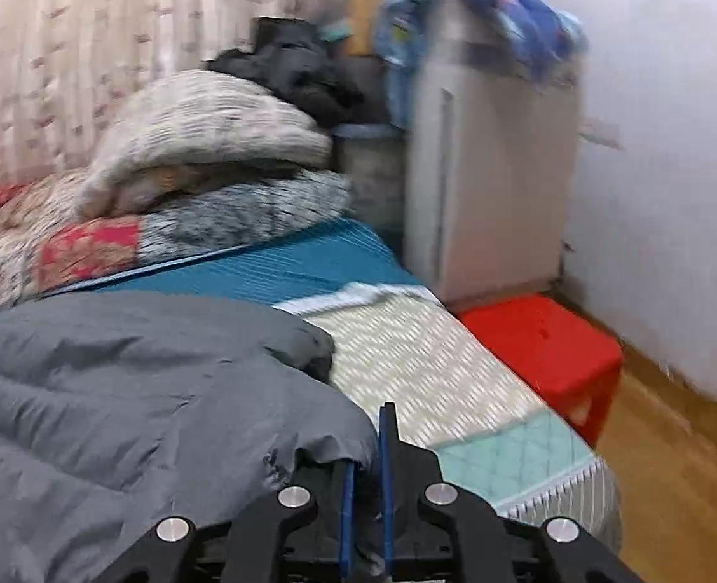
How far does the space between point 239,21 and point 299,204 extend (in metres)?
0.909

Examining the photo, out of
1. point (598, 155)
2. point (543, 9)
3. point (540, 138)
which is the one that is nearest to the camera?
point (543, 9)

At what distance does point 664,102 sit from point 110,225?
163.6 centimetres

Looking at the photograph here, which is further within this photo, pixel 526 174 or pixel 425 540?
pixel 526 174

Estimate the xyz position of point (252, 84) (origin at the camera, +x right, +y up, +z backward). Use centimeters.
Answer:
(-26.4, 52.2, -85.5)

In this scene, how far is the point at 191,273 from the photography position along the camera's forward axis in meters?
0.683

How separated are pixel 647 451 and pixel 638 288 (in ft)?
1.946

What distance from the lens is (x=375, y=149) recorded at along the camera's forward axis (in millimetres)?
923

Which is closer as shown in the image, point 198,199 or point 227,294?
point 227,294

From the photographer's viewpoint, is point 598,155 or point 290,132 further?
point 598,155

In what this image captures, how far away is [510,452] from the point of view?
32.2 centimetres

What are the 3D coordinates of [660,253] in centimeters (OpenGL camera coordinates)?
(104.6, 15.7, -106.0)

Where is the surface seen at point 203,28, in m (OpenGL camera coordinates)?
(-0.552, 0.950, -1.082)

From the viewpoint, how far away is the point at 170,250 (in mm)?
732

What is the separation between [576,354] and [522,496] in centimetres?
43.5

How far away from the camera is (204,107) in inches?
29.35

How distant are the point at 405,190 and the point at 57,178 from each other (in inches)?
41.58

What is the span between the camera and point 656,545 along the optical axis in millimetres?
605

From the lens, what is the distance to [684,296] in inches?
39.15

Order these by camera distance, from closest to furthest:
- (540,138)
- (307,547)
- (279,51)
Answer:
(307,547) → (540,138) → (279,51)

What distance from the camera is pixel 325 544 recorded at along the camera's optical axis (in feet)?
0.216

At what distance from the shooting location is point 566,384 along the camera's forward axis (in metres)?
0.551

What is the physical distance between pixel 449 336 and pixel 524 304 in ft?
1.214
